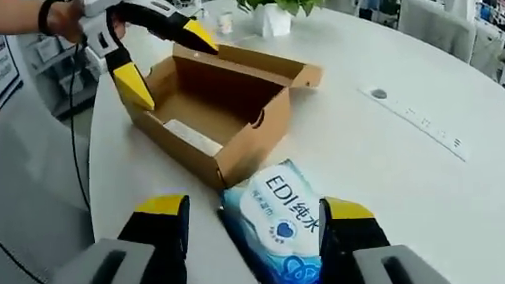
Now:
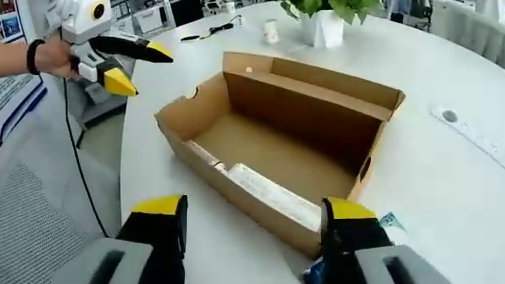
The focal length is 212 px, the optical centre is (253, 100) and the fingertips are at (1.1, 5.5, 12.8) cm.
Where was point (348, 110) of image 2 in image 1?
[260, 80]
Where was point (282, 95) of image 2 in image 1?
[216, 72]
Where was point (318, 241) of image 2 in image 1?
[216, 167]
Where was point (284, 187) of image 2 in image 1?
[200, 132]
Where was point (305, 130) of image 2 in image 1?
[232, 99]
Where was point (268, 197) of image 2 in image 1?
[186, 138]
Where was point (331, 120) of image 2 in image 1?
[251, 90]
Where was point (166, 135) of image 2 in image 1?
[126, 106]
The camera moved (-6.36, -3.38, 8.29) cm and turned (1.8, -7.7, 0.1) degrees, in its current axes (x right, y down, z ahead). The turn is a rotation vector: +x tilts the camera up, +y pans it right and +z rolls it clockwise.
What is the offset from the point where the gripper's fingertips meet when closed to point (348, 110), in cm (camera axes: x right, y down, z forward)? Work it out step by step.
Match in image 1: (260, 80)
Lens distortion: too large to triangulate
Depth: about 24.1 cm
Right of the camera: about 11.7 cm
Down from the camera: about 1.2 cm
Offset = (right, down, depth) - fingertips = (11.7, 1.2, 24.1) - (1.1, 5.5, 12.8) = (10.6, -4.3, 11.3) cm
Between the fingers? no
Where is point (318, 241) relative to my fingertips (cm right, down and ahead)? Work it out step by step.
Match in image 1: (216, 167)
Lens distortion: too large to triangulate
Depth: about 13.7 cm
Right of the camera: about 5.3 cm
Down from the camera: about 11.3 cm
Offset = (right, down, depth) - fingertips = (5.3, 11.3, 13.7) - (1.1, 5.5, 12.8) = (4.2, 5.8, 0.9) cm
Between the fingers? no
